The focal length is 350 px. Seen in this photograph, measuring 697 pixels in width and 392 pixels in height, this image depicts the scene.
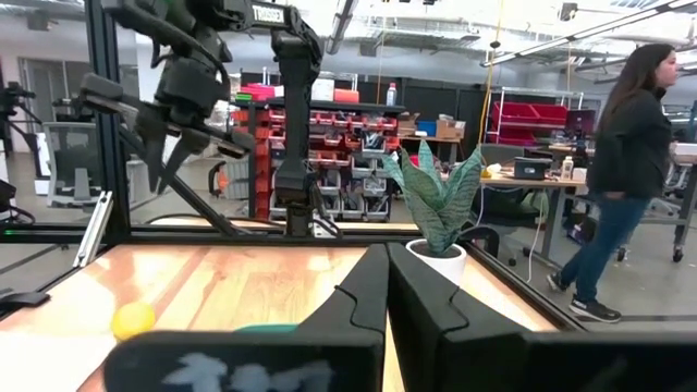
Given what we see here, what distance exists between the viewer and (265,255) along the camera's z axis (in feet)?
2.255

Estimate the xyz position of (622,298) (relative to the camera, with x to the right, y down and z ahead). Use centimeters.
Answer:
(186.7, 69.5, 239.2)

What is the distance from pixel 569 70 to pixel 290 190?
18.212 feet

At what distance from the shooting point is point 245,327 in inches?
17.63

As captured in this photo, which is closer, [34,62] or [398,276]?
[398,276]

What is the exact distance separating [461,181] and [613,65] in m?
5.881

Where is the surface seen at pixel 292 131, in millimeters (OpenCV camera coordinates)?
(-116, -133, 710)

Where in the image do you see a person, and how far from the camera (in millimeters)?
[631,163], 1923 millimeters

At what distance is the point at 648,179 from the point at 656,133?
0.815 ft

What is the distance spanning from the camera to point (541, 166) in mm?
2493

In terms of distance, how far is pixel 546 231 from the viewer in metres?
2.995

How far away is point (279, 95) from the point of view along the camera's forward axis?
2456 mm

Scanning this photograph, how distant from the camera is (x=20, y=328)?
0.418 m

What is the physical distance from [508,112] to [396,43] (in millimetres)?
1779

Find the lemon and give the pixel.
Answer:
(133, 319)

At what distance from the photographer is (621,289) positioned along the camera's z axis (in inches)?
100.21

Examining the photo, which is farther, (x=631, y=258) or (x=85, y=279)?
(x=631, y=258)

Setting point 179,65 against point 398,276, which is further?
point 179,65

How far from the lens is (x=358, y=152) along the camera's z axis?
2.330 m
